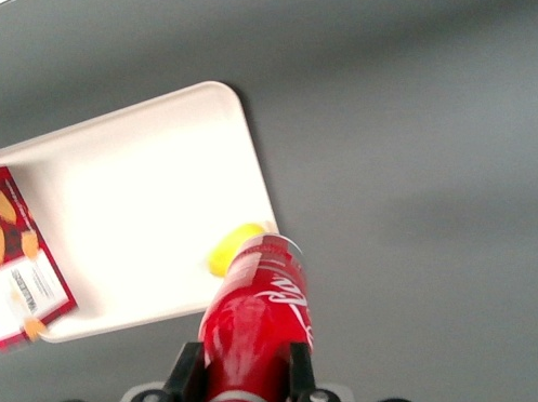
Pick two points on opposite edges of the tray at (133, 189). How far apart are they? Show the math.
Real size ≈ 26.6 cm
Edges: (101, 117), (167, 318)
Size in the image = √((167 - 101)² + (318 - 117)²) = 212 px
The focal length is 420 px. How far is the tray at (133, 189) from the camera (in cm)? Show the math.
Distance = focal length · real size / size in the image = 420 · 26.6 / 212 = 52.7 cm
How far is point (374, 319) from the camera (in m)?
0.515
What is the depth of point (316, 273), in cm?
51.0
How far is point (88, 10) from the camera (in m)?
0.473
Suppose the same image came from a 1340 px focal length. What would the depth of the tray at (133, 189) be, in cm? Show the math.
Distance = focal length · real size / size in the image = 1340 · 26.6 / 212 = 168.1 cm
